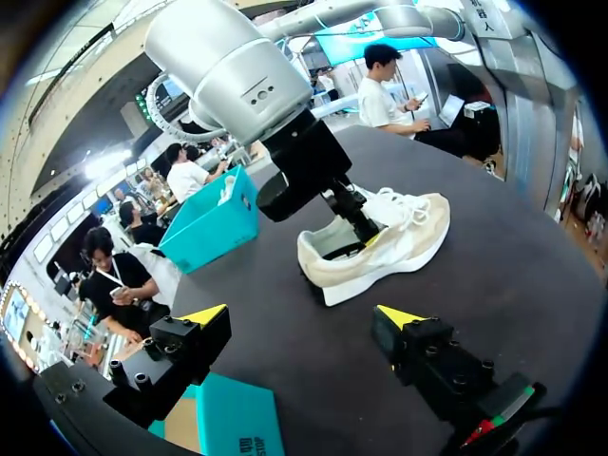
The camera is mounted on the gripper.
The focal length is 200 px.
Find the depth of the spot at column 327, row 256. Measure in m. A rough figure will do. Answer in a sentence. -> The estimated depth of the spot at column 327, row 256 from the camera is 0.33 m.
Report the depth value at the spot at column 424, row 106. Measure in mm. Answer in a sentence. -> Looking through the camera, the spot at column 424, row 106 is about 1493 mm away.
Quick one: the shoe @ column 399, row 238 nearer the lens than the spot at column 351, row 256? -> yep
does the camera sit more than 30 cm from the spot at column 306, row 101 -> nope
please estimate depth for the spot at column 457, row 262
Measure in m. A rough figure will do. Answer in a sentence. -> Along the camera's viewing axis, the spot at column 457, row 262 is 0.25 m out.
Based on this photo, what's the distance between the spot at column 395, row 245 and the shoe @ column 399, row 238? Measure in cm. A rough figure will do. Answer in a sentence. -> The distance of the spot at column 395, row 245 from the shoe @ column 399, row 238 is about 1 cm.
